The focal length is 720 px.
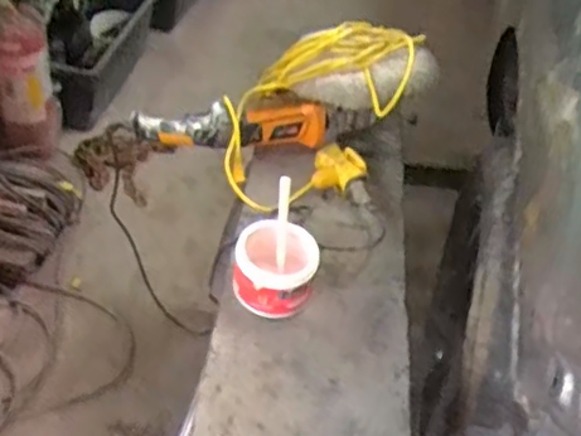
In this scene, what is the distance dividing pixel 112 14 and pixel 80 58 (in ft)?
0.835

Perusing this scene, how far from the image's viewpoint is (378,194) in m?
1.139

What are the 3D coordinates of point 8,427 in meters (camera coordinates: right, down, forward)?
(-0.561, 0.417, 1.429)

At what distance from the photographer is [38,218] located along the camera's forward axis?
1755mm

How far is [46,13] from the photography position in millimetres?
2011

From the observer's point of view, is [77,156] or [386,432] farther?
[77,156]

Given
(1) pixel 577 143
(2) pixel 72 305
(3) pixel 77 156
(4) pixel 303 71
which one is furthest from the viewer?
(3) pixel 77 156

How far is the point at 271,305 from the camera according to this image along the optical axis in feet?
3.030

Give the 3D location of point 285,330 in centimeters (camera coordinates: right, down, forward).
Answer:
(-0.6, 14.5, 92.9)

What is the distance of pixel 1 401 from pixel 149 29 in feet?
5.418

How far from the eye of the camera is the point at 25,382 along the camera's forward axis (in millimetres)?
1511

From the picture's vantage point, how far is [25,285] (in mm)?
1651

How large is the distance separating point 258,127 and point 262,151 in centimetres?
4.1

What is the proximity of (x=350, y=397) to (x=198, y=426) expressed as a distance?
185 mm

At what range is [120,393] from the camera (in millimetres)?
1503

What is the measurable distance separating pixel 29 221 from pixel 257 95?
0.830 metres

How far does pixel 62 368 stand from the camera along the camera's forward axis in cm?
154.6

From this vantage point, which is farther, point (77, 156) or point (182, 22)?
point (182, 22)

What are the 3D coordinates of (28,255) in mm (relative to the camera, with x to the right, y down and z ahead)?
(-623, 88, 1710)

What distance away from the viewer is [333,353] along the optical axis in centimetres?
90.1

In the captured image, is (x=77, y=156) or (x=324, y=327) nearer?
(x=324, y=327)

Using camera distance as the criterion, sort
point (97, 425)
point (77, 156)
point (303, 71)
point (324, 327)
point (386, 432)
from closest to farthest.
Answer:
point (386, 432), point (324, 327), point (303, 71), point (97, 425), point (77, 156)

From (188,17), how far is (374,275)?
208.2cm
